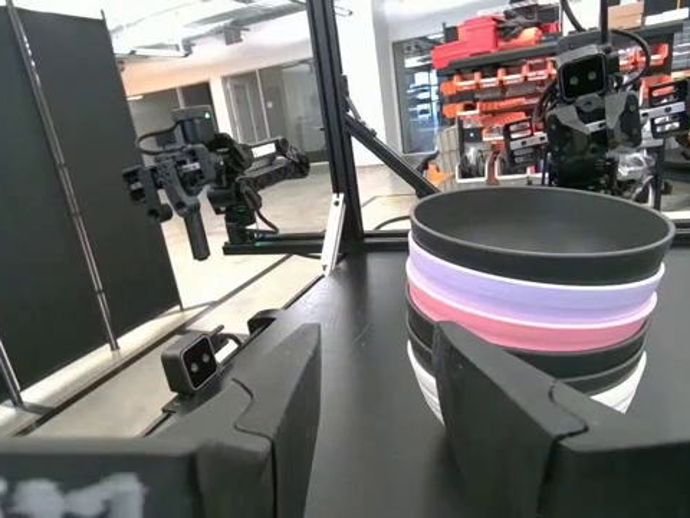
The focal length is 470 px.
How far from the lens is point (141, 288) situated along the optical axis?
9.047ft

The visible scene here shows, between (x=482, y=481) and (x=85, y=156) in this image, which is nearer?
(x=482, y=481)

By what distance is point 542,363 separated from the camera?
24.7 centimetres

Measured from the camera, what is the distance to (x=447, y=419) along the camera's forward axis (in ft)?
0.32

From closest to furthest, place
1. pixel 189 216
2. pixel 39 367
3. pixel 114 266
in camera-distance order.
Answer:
pixel 189 216
pixel 39 367
pixel 114 266

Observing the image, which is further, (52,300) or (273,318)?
(52,300)

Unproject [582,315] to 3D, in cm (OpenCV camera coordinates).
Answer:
(11.9, 2.9, 23.6)

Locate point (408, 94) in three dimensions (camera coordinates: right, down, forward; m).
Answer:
(0.662, -1.720, 4.888)

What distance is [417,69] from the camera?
4.78 metres

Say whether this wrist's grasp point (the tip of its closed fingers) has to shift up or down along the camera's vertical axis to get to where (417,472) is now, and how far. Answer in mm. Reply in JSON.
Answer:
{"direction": "down", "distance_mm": 126}

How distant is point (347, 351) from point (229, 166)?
52.5cm

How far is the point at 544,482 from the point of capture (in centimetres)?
6.1

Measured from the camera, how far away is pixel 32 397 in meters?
2.17

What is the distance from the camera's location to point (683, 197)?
114.32 inches

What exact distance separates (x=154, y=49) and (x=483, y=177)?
4.07 meters

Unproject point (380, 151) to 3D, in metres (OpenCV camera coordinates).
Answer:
(0.055, -0.171, 0.746)

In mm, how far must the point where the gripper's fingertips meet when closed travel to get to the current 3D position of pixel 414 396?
307

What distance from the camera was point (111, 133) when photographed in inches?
100.16

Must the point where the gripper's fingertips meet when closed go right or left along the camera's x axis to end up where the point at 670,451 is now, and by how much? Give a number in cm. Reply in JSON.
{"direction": "right", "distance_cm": 2.2}

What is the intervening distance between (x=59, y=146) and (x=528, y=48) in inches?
89.51

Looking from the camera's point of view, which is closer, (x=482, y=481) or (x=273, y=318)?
(x=482, y=481)

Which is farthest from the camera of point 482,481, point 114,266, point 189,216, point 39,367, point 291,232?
point 114,266

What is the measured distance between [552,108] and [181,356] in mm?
482

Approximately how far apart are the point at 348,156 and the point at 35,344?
2129 millimetres

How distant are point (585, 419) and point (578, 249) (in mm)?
297

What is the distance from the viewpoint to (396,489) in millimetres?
304

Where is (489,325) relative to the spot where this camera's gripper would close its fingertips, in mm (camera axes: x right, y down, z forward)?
(70, 16, 141)
